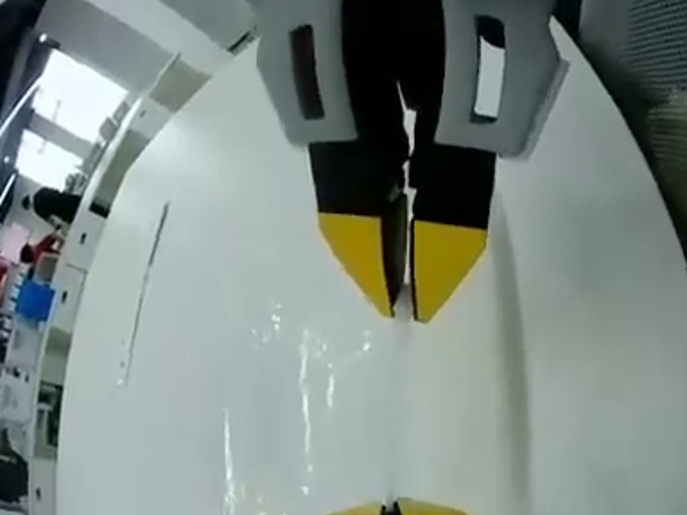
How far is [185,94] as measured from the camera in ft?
10.296

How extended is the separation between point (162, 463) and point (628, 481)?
394mm

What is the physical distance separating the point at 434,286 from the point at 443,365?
0.076 m

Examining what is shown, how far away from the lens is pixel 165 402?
348 millimetres

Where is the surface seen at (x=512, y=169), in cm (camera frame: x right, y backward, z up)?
(9.6, -20.3, 5.5)

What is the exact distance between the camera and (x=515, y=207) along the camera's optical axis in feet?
0.629

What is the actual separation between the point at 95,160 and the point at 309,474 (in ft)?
16.652

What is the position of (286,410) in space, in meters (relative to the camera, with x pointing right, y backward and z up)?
(-0.040, -0.235, -0.099)

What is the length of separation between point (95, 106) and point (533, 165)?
5277mm

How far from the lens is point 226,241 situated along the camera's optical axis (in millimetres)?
382

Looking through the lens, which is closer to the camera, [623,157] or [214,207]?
[623,157]

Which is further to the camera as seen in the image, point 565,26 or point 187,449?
point 187,449

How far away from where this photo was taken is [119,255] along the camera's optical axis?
0.714 meters

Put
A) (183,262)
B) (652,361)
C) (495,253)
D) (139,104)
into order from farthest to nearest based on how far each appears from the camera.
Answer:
1. (139,104)
2. (183,262)
3. (495,253)
4. (652,361)

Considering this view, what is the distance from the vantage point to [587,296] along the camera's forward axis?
5.81 inches

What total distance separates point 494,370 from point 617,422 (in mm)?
65

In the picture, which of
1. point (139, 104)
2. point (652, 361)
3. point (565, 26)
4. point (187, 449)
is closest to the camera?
point (652, 361)

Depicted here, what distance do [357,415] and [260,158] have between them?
1.018ft

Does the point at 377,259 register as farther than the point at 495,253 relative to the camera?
No

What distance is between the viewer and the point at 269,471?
223mm

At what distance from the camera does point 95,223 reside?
2106mm

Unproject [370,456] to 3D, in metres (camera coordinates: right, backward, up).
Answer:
(0.013, -0.182, -0.105)

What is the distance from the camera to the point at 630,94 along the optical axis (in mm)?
169
